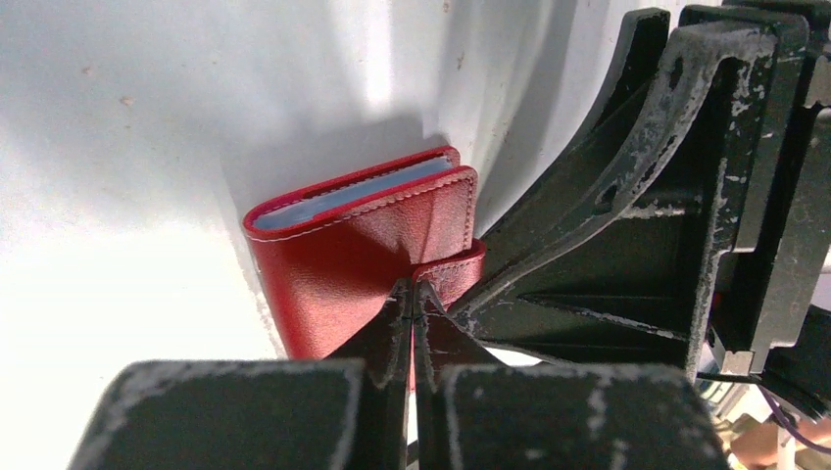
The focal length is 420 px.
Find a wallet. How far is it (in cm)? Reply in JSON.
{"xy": [373, 227], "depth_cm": 13.3}
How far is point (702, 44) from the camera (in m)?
0.08
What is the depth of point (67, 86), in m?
0.09
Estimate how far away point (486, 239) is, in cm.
17.8
